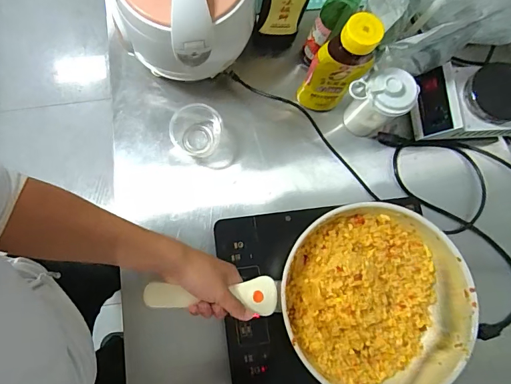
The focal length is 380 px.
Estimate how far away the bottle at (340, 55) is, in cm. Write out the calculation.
Opposite edges: (379, 19), (300, 105)
Physical span ≈ 18.8 cm
Span in pixels = √((379 - 300)² + (105 - 19)²) = 117 px
Depth = focal length · physical span / span in pixels = 380 · 18.8 / 117 = 61.1 cm
